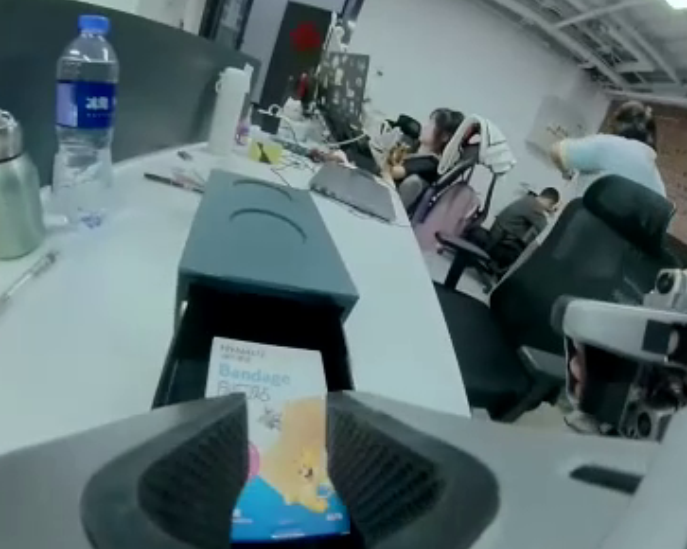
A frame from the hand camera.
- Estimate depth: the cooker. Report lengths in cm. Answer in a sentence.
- I can't tell, because I don't see any cooker.
